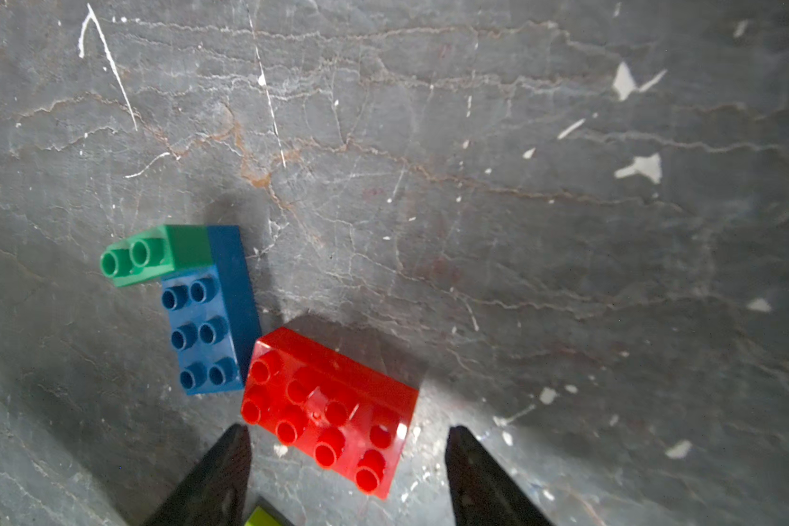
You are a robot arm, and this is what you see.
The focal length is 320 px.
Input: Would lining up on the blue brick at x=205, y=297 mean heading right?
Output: no
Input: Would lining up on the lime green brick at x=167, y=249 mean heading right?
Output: no
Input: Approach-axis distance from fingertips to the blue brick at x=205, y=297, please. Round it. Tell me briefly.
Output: I'd say 4 cm.
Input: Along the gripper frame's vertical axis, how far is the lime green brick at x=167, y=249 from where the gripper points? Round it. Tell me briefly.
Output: About 4 cm up.
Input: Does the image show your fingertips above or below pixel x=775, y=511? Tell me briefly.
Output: In the image, the fingertips are above pixel x=775, y=511.
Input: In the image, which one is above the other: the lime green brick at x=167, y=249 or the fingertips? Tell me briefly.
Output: In the image, the lime green brick at x=167, y=249 is above the fingertips.
